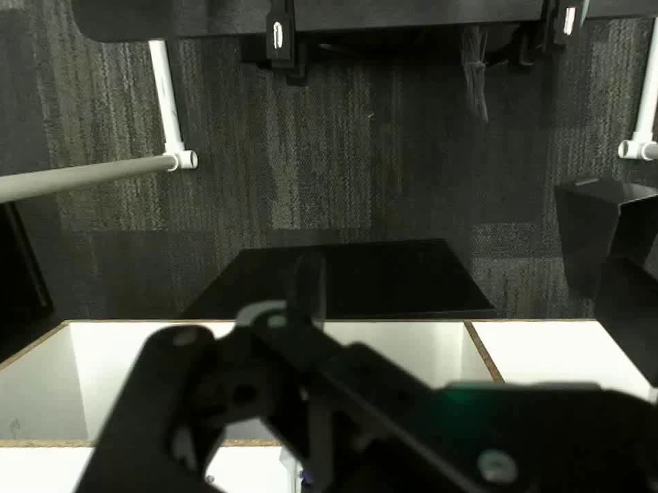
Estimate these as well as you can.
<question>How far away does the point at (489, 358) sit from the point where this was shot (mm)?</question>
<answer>615mm.</answer>
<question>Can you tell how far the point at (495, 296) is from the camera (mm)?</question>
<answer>1251mm.</answer>
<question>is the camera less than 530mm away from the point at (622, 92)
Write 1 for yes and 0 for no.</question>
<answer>0</answer>
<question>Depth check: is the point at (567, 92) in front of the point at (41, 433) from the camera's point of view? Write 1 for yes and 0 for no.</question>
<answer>0</answer>
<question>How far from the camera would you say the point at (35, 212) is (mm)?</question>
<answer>1275mm.</answer>
